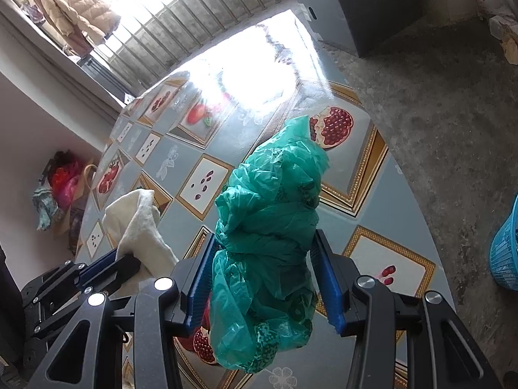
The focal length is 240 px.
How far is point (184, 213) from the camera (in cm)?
26.5
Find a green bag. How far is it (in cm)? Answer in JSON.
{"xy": [264, 299], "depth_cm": 9.1}
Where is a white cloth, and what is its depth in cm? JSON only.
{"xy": [135, 229], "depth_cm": 15.9}
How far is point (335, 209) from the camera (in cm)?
17.8
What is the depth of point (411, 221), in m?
0.14
